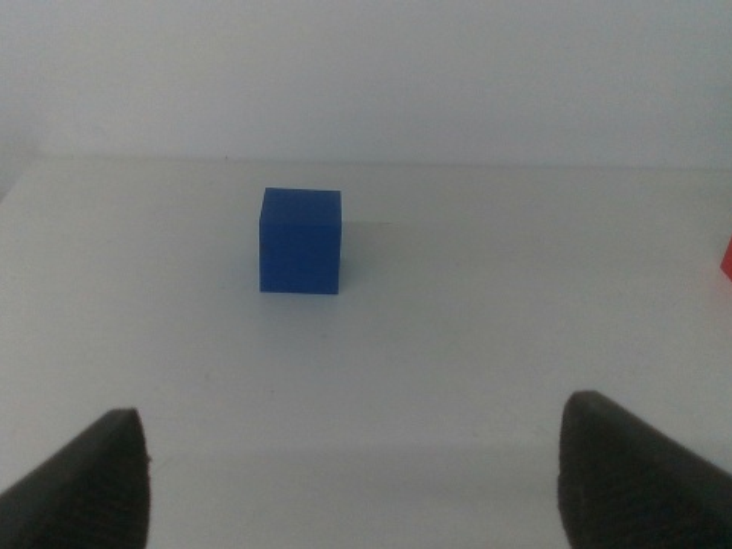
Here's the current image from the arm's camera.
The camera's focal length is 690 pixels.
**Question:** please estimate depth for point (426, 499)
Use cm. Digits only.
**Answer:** 30.6

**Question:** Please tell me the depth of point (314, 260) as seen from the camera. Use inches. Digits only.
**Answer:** 16.7

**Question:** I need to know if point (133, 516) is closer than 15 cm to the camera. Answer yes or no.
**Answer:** Yes

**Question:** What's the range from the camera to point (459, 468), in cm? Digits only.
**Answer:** 32.3

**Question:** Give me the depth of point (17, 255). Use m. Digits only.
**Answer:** 0.459

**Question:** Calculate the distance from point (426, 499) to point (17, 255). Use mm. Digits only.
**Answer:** 323

